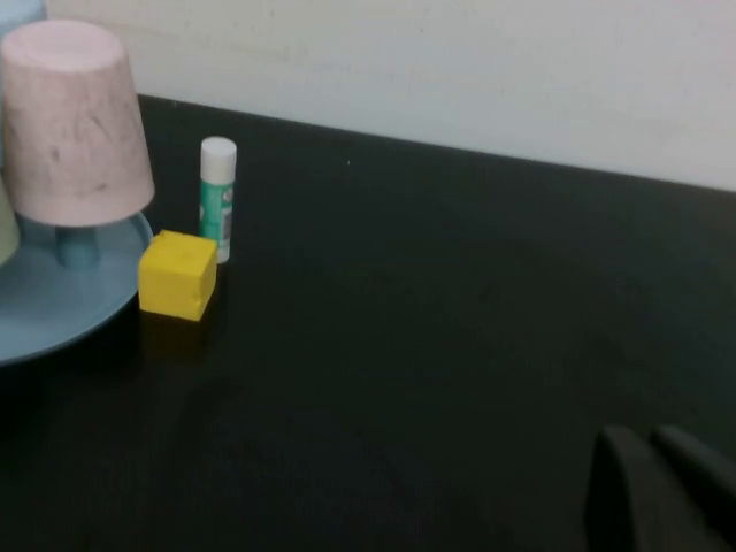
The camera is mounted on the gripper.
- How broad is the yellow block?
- 0.04 m
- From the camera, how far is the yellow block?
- 0.36 m
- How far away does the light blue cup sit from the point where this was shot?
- 0.33 m
